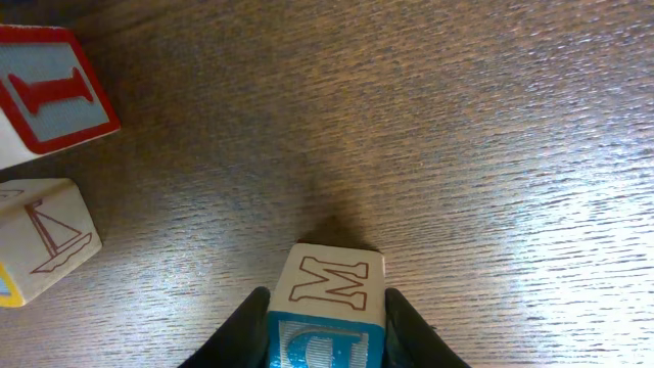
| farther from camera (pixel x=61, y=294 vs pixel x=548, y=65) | pixel x=61, y=294 |
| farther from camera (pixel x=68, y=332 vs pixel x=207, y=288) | pixel x=68, y=332 |
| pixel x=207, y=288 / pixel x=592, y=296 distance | 12.8 centimeters |
